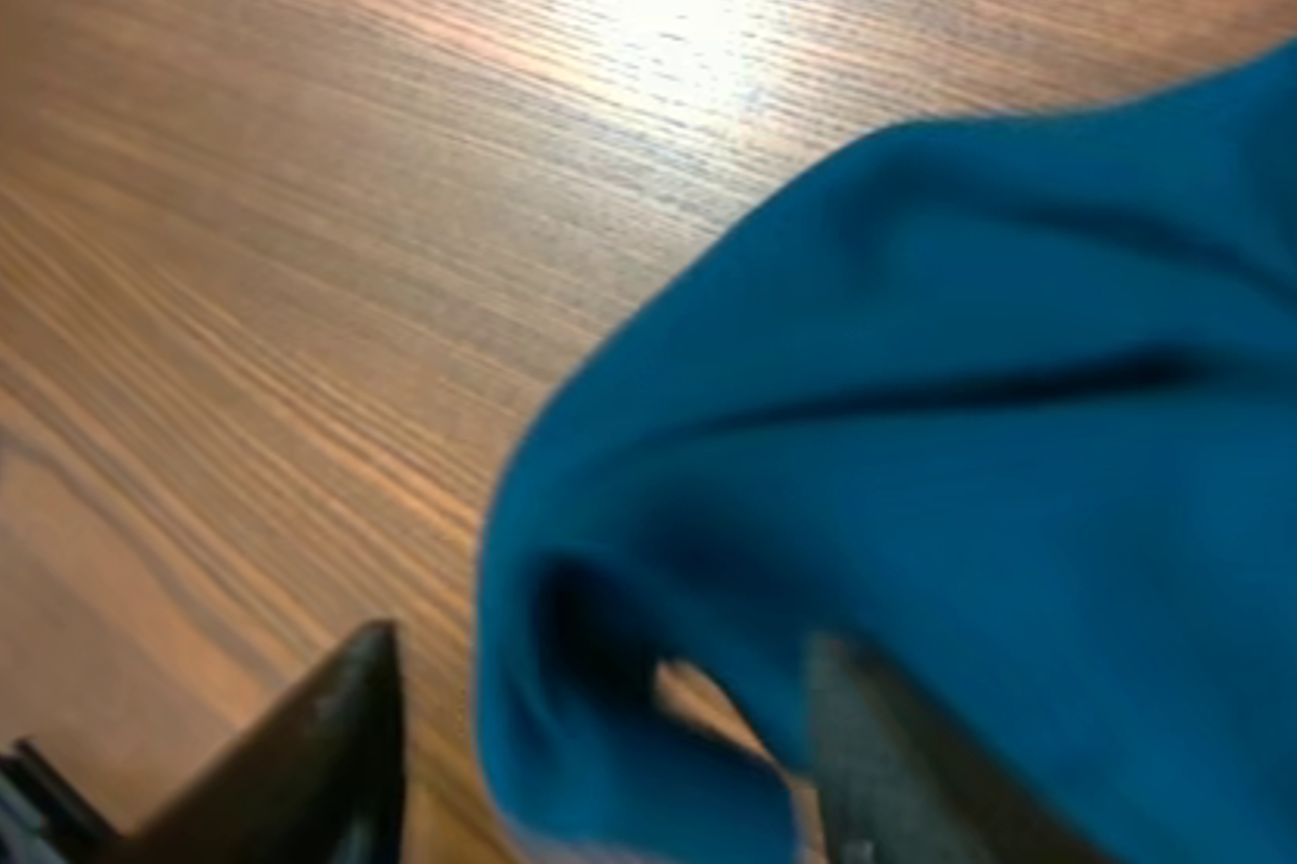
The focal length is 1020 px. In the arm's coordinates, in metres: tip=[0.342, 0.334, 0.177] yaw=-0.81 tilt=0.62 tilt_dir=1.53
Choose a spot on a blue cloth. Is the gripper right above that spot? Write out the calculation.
Blue cloth: at (1120, 410)
Going straight down, the gripper lands at: (928, 453)
Error right in the picture ≈ 0.041 m
Error up in the picture ≈ 0.012 m
Picture right, in the arm's axes = (cos(yaw), sin(yaw)) = (cos(-0.81), sin(-0.81)) = (0.689, -0.724)
Picture up, in the arm's axes = (-sin(yaw), cos(yaw)) = (0.724, 0.689)
Move = error right × picture right + error up × picture up = 0.041 × (0.689, -0.724) + 0.012 × (0.724, 0.689) = (0.037, -0.021) m
New position = tip + move = (0.342, 0.334) + (0.037, -0.021) = (0.379, 0.313) m
Distance to move = √(0.037² + (-0.021)²) = 0.043 m
Lined up (within 0.02 m)? 0.043 ≥ 0.02, so no
